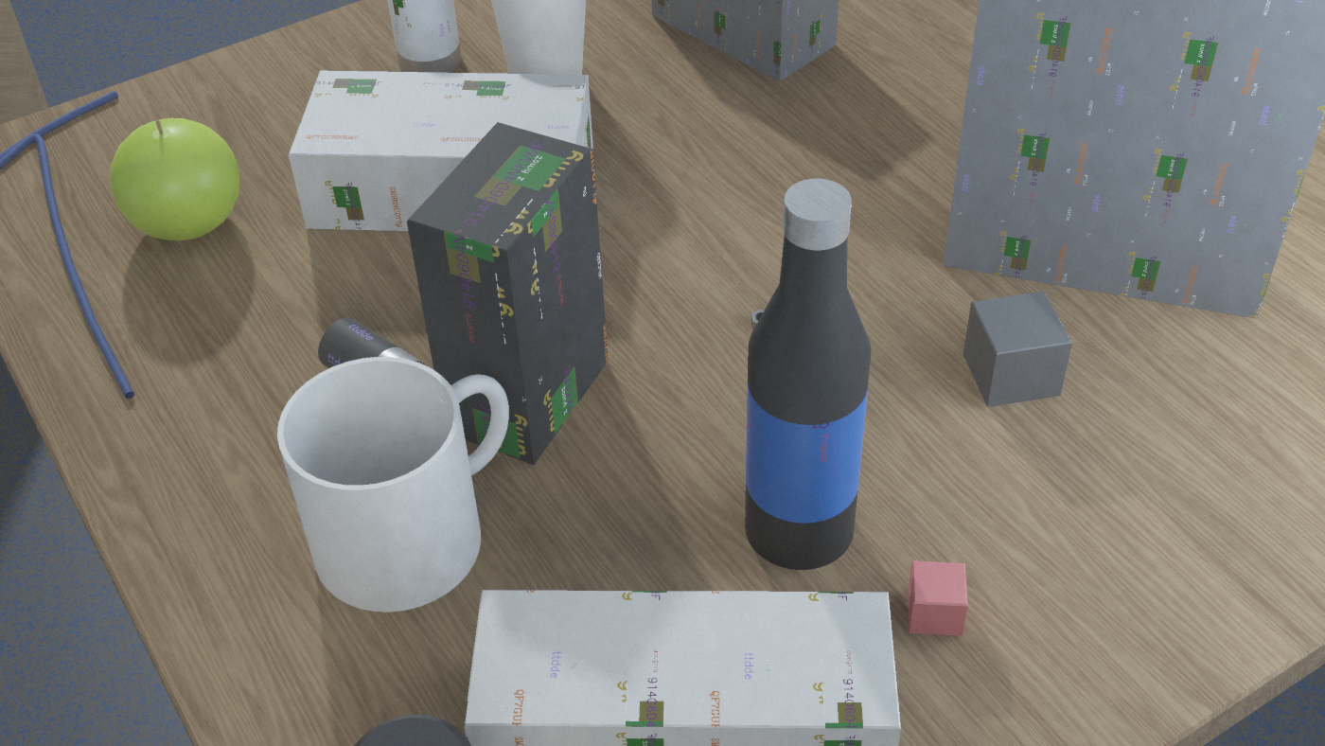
**Question:** the bottle located at 806,391 how wide
(Unit: centimetres) Tell me briefly.
**Answer:** Just about 5.8 centimeters.

**Question:** The mug located at 379,441 and the bottle located at 806,391: which one is nearer to the camera? Tell me briefly.
**Answer:** The bottle is nearer the lens.

**Question:** What distance separates the box located at 414,136 from the camera, in centimetres? Tell me briefly.
**Answer:** Estimated at 102.4 centimeters.

